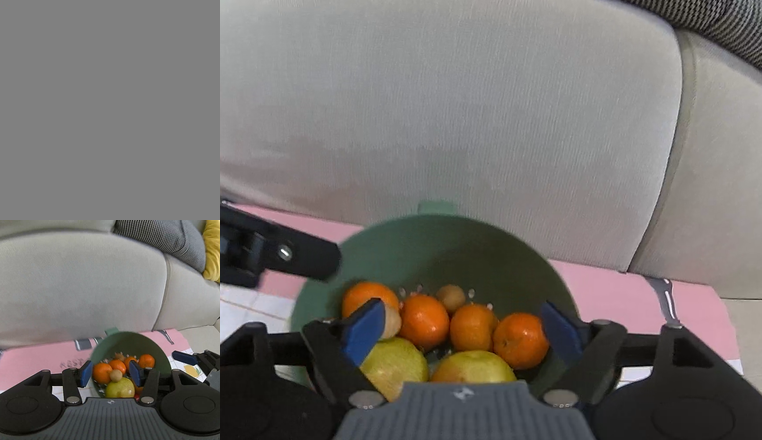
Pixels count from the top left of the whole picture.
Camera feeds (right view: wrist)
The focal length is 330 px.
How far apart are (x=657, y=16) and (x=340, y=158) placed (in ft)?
1.170

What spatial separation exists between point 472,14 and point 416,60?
0.065 metres

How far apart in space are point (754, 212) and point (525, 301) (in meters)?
0.270

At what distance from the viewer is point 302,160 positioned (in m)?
0.291

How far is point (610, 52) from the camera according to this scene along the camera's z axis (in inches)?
10.03

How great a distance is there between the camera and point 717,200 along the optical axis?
0.273 meters

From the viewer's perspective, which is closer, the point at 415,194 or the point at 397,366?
the point at 397,366

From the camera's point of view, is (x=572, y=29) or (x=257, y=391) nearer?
(x=257, y=391)

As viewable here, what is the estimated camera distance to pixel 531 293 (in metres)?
0.218

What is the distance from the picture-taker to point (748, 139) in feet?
0.834

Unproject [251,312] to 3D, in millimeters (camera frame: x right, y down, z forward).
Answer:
(-193, 75, 209)

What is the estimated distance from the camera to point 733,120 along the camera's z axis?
0.831ft

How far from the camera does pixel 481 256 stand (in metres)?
0.233

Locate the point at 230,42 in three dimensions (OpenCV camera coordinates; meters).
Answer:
(-0.304, -0.216, 0.257)

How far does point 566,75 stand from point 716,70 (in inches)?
6.49

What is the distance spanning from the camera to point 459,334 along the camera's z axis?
21.6cm

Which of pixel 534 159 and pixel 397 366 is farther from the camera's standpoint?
pixel 534 159
